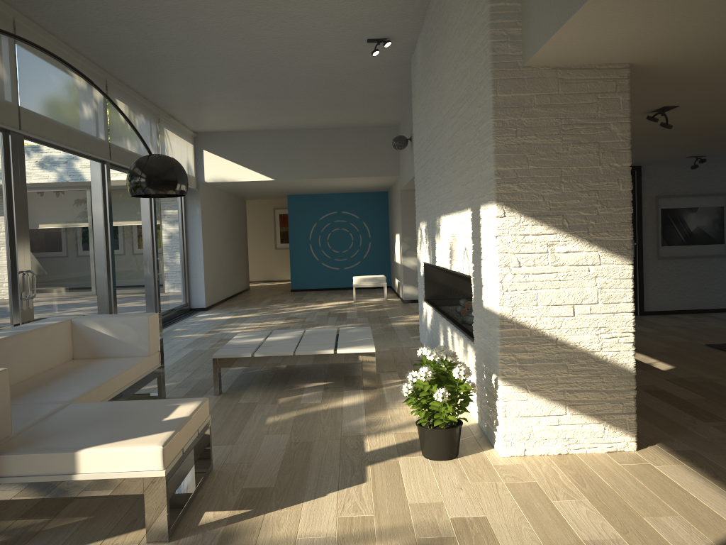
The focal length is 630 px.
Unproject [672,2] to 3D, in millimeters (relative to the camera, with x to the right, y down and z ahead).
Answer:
(1135, -960, 2306)

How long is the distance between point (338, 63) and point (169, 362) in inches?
142

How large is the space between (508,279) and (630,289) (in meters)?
0.62

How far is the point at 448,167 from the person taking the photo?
4.52 metres

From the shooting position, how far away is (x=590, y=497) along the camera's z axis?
2664 mm

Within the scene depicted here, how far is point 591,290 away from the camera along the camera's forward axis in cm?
316

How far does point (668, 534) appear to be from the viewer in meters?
2.32

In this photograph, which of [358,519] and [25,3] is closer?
[358,519]

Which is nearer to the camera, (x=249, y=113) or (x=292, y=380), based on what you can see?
(x=292, y=380)

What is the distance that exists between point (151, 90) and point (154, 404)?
18.7 ft

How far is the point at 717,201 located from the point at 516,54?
6391 mm

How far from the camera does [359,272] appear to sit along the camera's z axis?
563 inches

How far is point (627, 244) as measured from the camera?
3.16 meters

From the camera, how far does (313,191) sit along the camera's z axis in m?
13.4

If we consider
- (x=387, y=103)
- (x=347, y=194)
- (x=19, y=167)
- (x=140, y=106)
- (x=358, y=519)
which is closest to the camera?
(x=358, y=519)

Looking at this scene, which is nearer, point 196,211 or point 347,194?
point 196,211

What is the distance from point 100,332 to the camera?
434cm

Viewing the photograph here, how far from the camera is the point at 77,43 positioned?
5875mm

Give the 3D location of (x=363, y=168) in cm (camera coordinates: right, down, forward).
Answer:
(1, -164, 1080)

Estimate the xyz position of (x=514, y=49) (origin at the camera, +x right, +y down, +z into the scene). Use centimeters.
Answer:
(75, -106, 311)

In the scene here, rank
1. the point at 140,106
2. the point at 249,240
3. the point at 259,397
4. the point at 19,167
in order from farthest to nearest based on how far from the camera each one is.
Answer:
the point at 249,240 → the point at 140,106 → the point at 19,167 → the point at 259,397

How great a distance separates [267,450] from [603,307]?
6.31ft

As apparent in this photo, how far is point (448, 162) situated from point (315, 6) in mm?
1819
